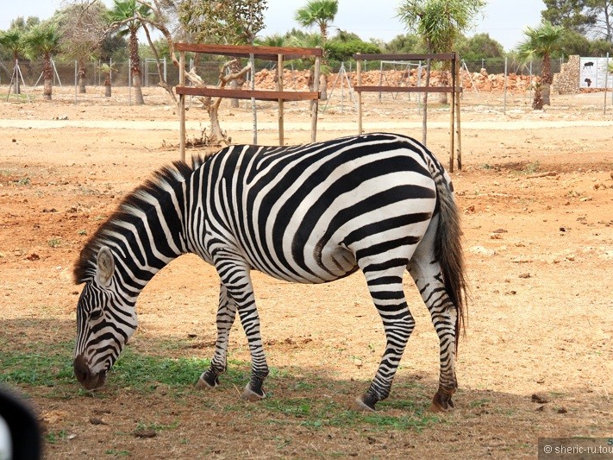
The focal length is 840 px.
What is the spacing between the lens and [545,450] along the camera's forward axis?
4.61 m

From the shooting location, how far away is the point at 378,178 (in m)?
5.22

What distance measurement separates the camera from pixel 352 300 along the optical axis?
8483 millimetres

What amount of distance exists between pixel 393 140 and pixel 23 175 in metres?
13.0

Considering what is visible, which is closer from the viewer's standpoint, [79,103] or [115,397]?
[115,397]

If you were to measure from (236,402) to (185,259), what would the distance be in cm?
518

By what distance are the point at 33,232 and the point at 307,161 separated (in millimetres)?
7215

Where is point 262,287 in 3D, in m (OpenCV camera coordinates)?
(-0.48, 0.63, 9.15)

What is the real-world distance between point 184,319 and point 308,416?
292 cm

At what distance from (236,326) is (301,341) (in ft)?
3.01

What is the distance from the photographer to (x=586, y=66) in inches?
2095

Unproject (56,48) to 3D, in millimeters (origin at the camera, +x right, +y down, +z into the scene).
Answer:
(-14503, -10503, 49021)

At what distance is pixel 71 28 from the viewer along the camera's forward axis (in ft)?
94.3

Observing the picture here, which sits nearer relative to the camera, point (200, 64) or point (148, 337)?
point (148, 337)

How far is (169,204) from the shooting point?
587 cm

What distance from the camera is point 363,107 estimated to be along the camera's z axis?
38085mm

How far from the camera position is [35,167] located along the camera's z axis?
717 inches

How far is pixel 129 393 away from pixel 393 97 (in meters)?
41.0

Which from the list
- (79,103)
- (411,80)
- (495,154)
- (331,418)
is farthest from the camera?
(411,80)

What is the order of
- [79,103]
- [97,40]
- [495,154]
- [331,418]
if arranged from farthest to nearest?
[79,103] → [97,40] → [495,154] → [331,418]

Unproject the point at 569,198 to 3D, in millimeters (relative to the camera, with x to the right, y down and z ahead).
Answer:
(4385, -532, 14063)

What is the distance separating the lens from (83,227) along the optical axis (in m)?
12.0

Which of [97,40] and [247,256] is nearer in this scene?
[247,256]
